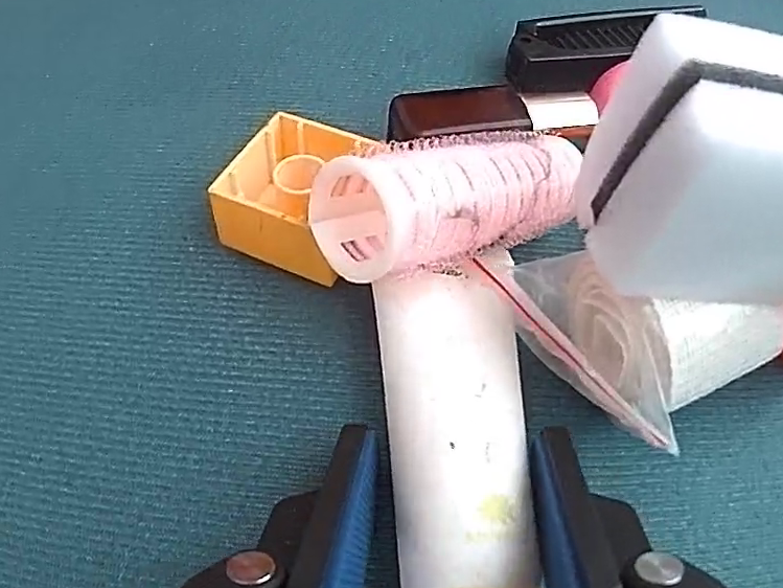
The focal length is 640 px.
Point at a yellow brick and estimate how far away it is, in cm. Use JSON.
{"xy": [270, 206], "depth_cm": 14.1}
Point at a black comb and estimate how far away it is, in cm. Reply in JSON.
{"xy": [601, 43], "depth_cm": 20.4}
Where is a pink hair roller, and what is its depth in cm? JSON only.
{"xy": [454, 217], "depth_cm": 12.0}
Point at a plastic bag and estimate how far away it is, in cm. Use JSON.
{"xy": [630, 331], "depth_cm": 11.6}
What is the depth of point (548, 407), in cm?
13.9
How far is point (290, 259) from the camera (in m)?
0.146
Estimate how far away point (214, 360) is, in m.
0.135
